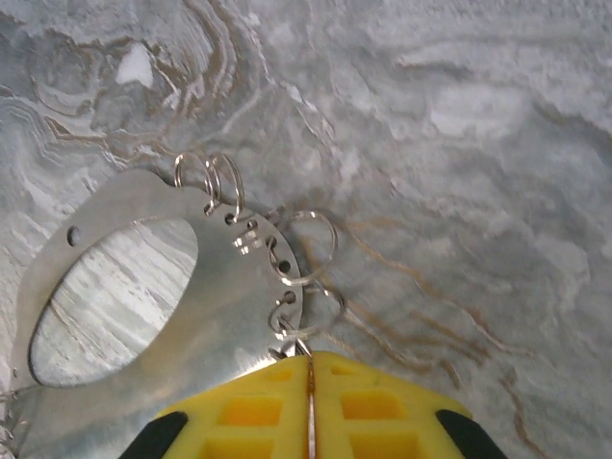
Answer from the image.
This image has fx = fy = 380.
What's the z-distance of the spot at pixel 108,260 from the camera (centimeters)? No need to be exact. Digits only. 16
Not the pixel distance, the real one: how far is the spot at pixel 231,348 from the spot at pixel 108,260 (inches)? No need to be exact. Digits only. 3
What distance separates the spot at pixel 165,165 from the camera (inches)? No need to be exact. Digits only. 6
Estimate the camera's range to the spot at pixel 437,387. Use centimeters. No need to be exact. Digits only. 10
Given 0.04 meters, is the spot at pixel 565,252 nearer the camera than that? Nope
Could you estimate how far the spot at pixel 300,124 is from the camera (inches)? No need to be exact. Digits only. 5
